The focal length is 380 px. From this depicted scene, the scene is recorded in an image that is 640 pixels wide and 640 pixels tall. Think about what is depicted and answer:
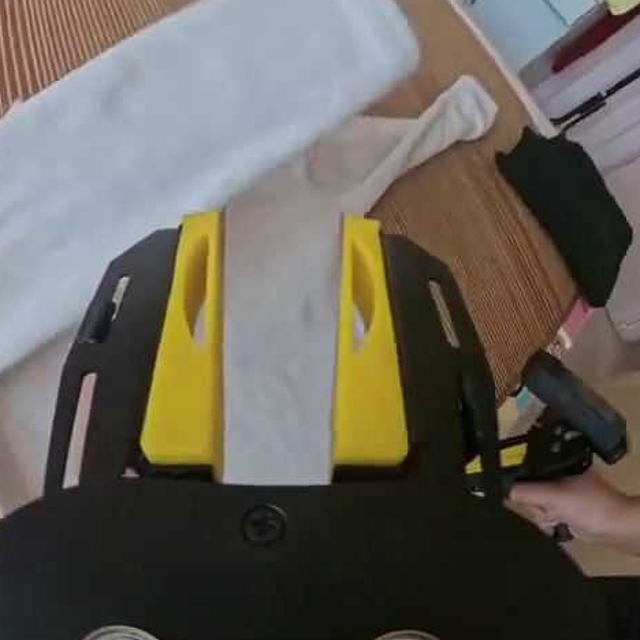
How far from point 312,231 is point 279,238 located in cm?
4.3

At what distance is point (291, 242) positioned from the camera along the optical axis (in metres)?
0.419

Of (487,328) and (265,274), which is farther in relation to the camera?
(487,328)

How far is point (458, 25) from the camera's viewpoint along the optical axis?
2.325 ft

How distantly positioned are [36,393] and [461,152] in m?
0.689

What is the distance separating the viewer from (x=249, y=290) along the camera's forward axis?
1.289ft

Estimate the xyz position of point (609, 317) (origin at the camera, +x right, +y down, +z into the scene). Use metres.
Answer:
(1.951, 0.097, 2.235)

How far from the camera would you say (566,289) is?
681mm

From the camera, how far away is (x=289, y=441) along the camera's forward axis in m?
0.393

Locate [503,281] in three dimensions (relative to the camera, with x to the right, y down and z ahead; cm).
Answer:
(30.0, -5.2, 59.3)

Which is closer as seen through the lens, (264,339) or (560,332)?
(264,339)

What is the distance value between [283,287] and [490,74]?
0.737m

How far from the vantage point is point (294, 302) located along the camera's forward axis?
41.5 centimetres

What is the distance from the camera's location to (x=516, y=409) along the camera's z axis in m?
0.569

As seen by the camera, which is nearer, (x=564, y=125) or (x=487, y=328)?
(x=487, y=328)

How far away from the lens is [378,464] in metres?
0.070

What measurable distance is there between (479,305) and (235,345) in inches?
14.43

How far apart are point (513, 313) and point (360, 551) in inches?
24.55

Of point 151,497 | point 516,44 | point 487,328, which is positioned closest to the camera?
point 151,497

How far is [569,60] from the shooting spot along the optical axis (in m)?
1.463

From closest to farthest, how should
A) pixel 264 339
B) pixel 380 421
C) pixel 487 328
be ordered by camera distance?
pixel 380 421, pixel 264 339, pixel 487 328

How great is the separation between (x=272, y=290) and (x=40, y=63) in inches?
15.17

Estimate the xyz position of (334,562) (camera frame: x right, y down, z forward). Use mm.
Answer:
(3, 36, 52)
